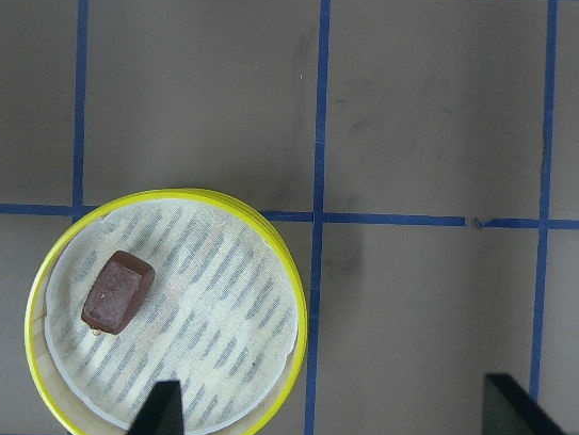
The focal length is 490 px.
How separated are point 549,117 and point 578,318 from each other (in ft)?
0.707

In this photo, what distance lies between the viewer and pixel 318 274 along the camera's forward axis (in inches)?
20.25

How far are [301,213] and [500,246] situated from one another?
0.213 metres

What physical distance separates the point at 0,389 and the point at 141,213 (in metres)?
0.267

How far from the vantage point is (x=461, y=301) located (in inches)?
20.47

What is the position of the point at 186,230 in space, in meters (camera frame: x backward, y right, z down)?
(-0.422, -0.088, 0.011)

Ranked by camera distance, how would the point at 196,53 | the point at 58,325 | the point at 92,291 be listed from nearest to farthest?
the point at 92,291 < the point at 58,325 < the point at 196,53

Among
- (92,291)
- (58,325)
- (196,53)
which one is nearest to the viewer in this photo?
(92,291)

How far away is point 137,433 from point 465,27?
0.506 meters

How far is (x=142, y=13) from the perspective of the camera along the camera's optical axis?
492 mm

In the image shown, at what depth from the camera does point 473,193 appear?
51.3 cm

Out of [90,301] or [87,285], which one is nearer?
[90,301]

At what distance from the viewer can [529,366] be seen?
1.725ft

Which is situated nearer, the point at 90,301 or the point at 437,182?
the point at 90,301

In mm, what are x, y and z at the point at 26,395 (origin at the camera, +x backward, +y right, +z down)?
(-515, -271, 183)

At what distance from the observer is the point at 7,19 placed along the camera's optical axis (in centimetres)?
48.9

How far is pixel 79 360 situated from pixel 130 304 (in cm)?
8.3

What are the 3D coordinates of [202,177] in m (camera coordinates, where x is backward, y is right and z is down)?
(-0.504, -0.089, -0.041)

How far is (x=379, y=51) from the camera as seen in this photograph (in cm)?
50.1

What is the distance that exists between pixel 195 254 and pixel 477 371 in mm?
325

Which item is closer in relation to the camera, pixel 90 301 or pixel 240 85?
pixel 90 301

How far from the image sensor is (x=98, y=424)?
0.423 m

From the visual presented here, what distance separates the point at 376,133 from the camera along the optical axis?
0.506 m
